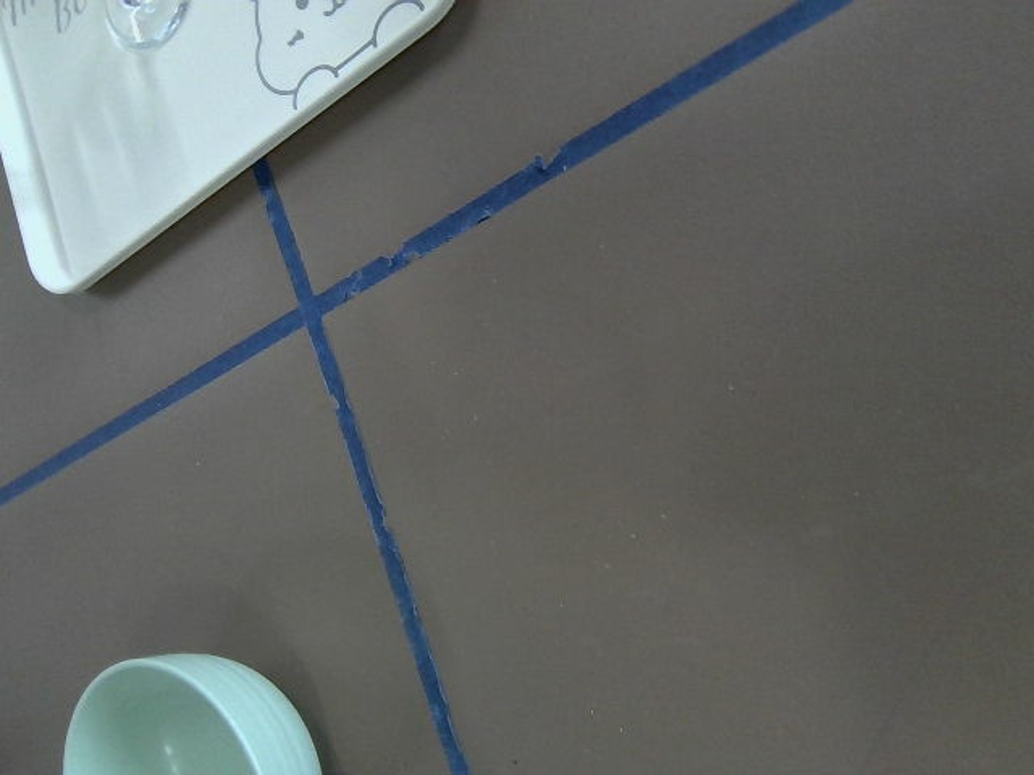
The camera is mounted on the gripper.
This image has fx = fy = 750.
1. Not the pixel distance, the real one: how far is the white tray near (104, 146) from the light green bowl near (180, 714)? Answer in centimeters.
30.1 centimeters
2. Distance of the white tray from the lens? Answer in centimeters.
40.8 centimeters
